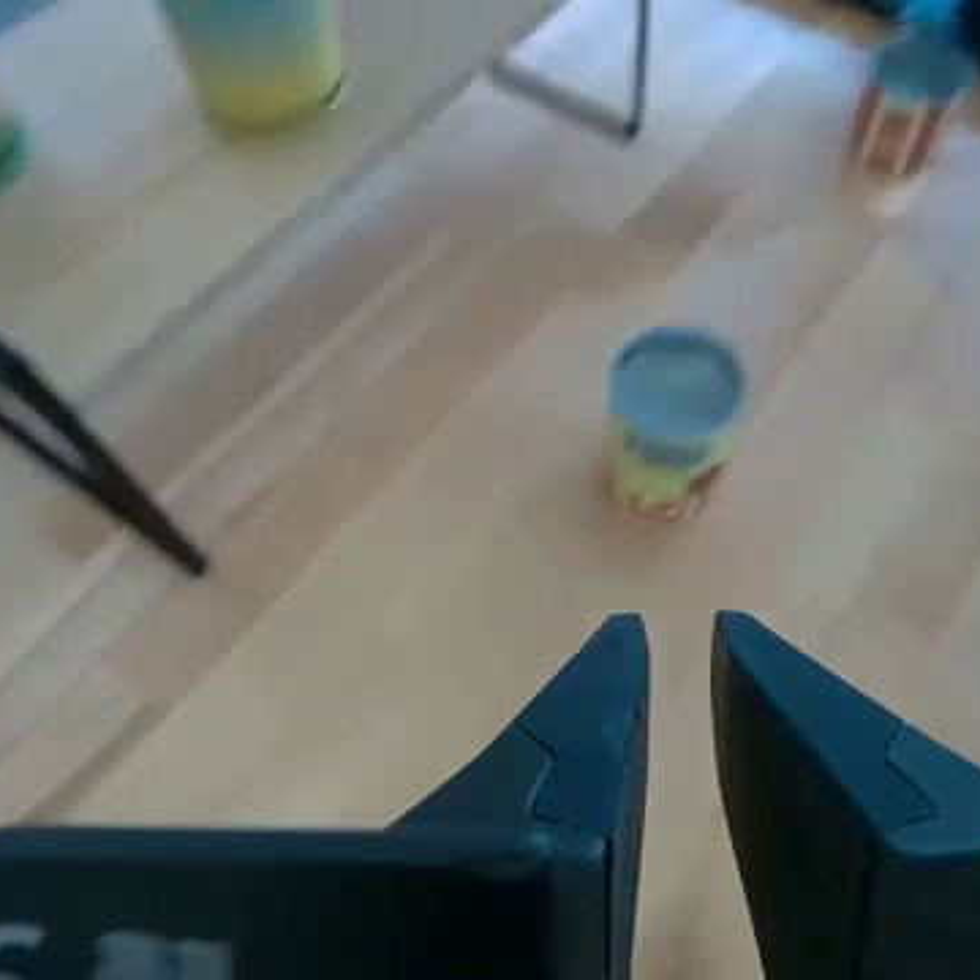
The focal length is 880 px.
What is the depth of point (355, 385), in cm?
50.4
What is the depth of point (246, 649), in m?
0.429
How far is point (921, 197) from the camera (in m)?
0.584
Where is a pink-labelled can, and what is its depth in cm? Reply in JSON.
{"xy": [921, 72], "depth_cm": 56.1}
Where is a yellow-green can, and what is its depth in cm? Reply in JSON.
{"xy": [679, 385], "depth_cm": 41.2}
